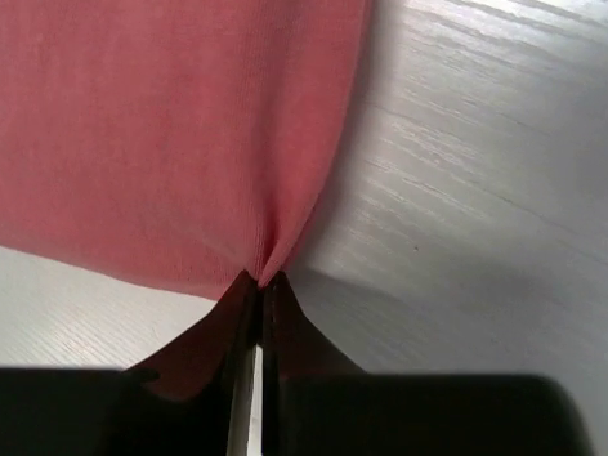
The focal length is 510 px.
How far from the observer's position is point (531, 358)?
12.5 centimetres

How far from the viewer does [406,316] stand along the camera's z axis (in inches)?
5.42

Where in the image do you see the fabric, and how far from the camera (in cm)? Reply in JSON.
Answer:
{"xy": [117, 90], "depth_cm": 15.0}

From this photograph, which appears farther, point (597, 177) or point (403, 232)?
point (403, 232)

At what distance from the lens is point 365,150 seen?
5.13 inches

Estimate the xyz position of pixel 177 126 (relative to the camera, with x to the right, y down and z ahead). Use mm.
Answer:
(-36, -29, 143)

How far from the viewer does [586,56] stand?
0.341ft

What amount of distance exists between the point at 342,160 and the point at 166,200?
0.180 feet

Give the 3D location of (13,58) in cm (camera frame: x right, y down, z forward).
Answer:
(-9.9, -5.8, 16.7)

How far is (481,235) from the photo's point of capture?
123mm

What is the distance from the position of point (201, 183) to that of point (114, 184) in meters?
0.035

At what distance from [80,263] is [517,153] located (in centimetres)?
14.9

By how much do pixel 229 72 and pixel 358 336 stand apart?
8.1 centimetres

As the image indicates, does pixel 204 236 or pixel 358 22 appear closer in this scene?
pixel 358 22

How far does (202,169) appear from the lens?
0.142 meters

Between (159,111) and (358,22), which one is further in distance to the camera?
(159,111)

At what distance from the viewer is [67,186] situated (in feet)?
0.552

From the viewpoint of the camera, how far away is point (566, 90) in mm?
107
